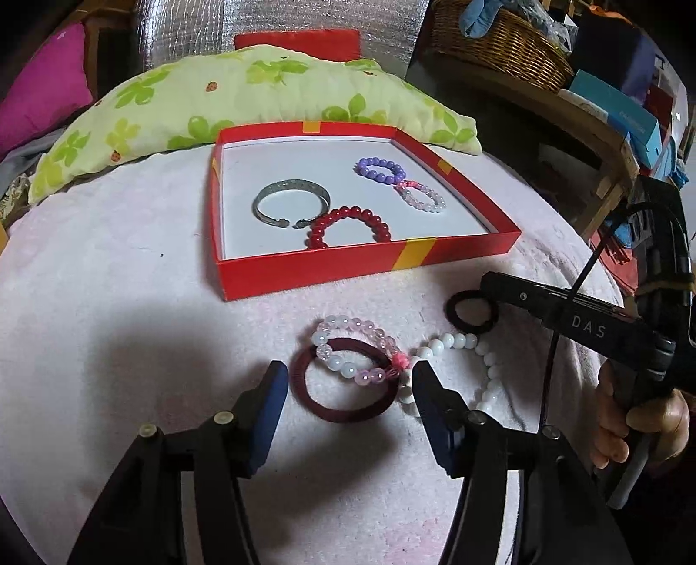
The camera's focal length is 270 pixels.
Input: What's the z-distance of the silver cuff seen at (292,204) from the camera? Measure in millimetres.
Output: 213
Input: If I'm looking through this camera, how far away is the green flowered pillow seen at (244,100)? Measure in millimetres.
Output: 280
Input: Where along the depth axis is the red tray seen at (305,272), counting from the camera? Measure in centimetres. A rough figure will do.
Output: 15
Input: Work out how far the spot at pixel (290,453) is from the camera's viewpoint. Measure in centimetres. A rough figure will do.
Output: 11
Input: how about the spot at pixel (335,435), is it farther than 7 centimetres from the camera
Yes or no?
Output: Yes.
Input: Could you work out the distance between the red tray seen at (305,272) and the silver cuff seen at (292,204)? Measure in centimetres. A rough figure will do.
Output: 9
